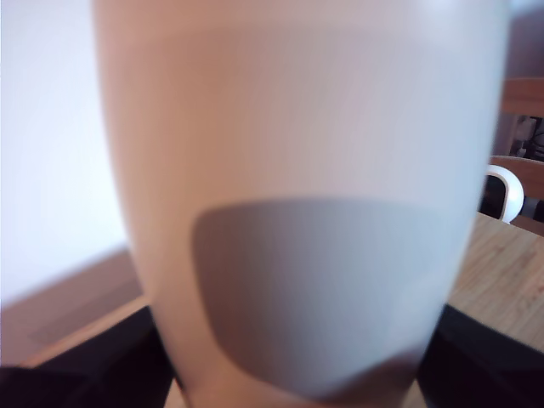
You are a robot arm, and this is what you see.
The camera sees pixel (x=104, y=338) at a depth of 9 centimeters.
The estimated depth of pixel (x=15, y=68) from the camera is 31 centimeters.
In terms of distance to the camera, between pixel (x=515, y=133) and pixel (x=88, y=123) the larger belongs to pixel (x=515, y=133).
